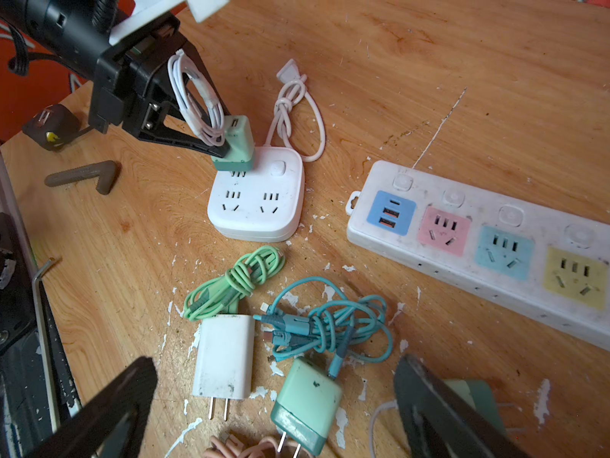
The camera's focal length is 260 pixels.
The long power strip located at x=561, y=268, compared to the square white socket block located at x=256, y=199, appears on the right side in the image.
Vertical direction in the photo, the long power strip to the square white socket block located at x=256, y=199: up.
